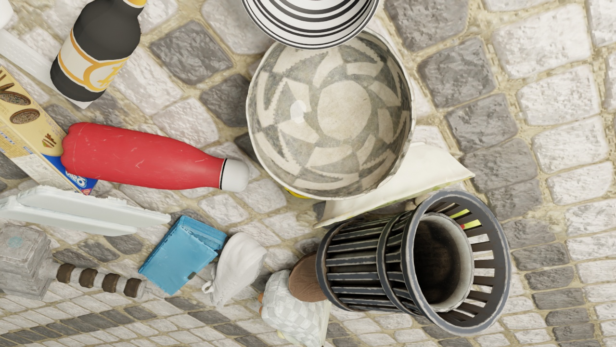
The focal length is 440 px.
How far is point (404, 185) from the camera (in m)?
0.51
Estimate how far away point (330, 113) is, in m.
0.43
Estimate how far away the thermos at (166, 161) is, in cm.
59.5
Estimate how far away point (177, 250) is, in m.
0.80
